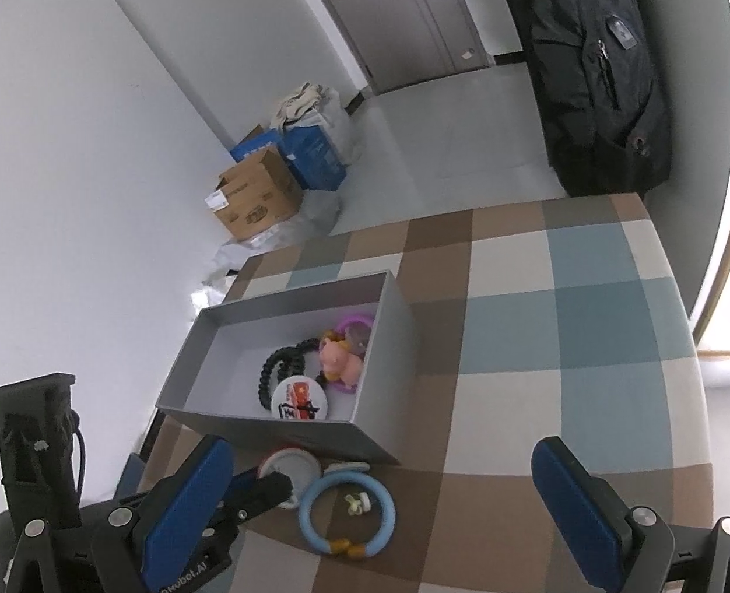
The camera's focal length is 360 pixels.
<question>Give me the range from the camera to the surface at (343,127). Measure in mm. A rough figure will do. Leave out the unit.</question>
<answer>1506</answer>
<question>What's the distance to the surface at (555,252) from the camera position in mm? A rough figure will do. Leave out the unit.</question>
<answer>239</answer>
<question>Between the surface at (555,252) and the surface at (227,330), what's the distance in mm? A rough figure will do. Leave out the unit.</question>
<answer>279</answer>
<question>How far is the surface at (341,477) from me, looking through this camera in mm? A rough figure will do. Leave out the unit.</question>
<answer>188</answer>
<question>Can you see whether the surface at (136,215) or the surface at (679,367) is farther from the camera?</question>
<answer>surface at (136,215)</answer>
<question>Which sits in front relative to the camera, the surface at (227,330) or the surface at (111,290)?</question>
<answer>surface at (227,330)</answer>
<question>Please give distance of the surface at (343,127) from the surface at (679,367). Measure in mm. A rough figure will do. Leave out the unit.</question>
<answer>1607</answer>
